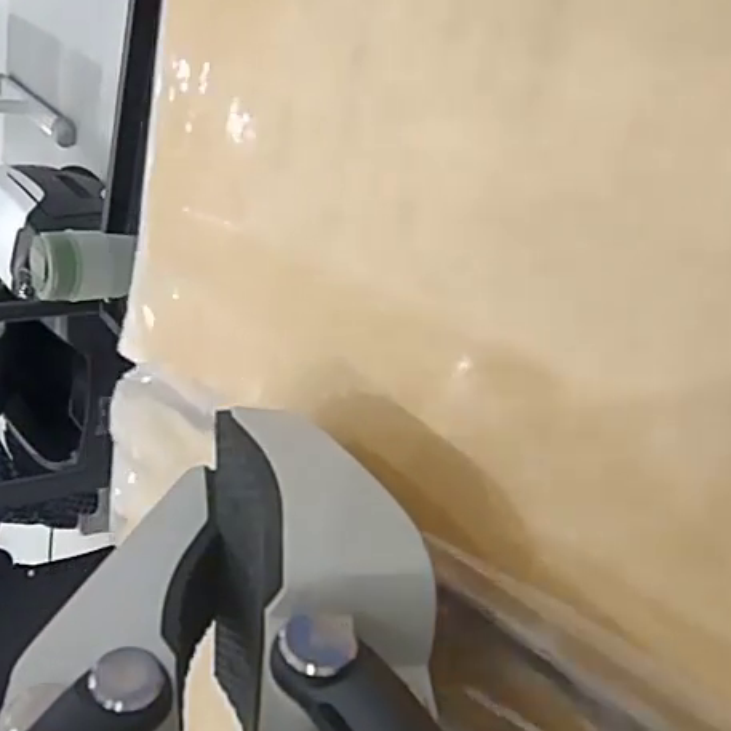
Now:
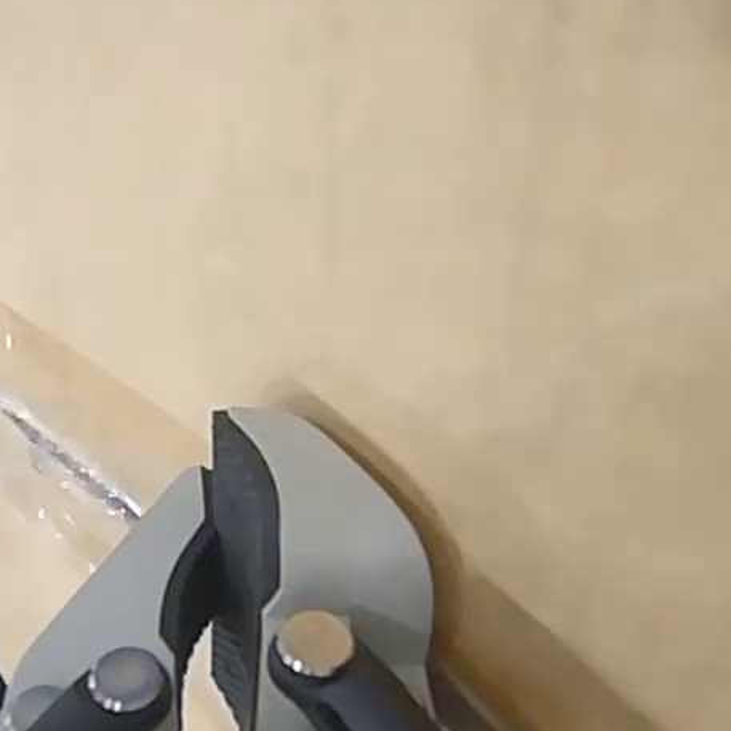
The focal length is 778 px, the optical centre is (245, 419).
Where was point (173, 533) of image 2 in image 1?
moved
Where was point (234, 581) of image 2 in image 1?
on the gripper
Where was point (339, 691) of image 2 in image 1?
on the gripper
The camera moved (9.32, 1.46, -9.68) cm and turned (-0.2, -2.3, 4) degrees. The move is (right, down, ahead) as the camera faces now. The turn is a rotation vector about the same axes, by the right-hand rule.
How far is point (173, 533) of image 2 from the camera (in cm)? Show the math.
In image 1: it moved, so can't triangulate
Estimated depth: about 10.5 cm
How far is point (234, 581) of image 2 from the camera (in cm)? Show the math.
In image 1: it moves with the camera, so can't triangulate
Estimated depth: about 10.4 cm
